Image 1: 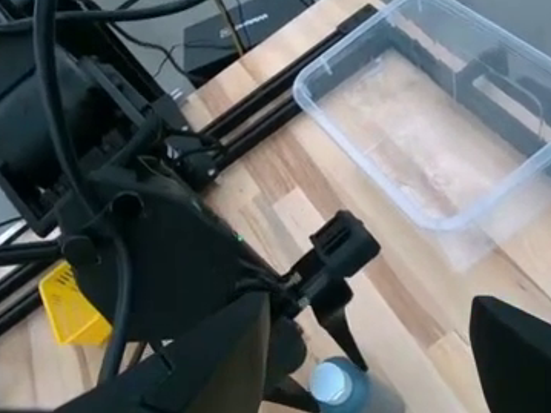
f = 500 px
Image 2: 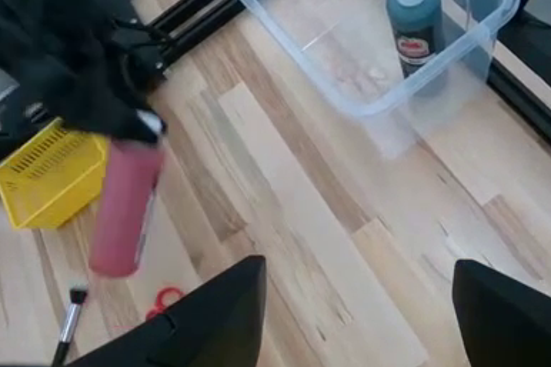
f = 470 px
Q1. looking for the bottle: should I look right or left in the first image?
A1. right

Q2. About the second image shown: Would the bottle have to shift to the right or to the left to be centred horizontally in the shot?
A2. right

